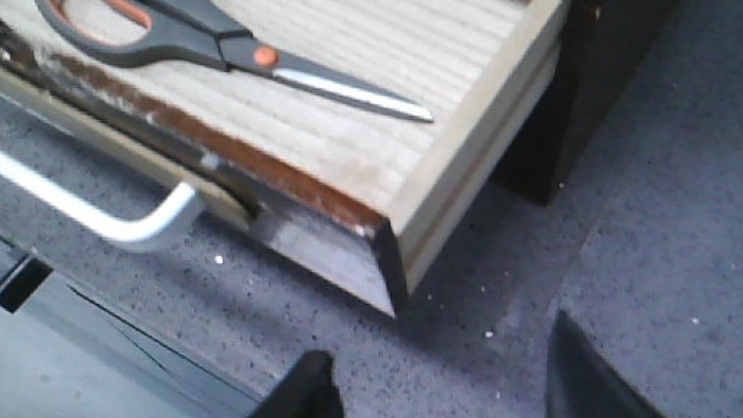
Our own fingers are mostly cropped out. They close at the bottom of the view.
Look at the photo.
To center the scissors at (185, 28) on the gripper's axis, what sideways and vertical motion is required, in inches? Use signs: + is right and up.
(-4.6, 1.2)

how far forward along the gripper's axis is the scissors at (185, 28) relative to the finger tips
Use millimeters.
234

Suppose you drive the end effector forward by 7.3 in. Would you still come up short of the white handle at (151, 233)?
Nope.

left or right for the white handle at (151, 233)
left

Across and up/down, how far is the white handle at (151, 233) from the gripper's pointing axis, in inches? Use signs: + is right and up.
(-4.1, -1.1)

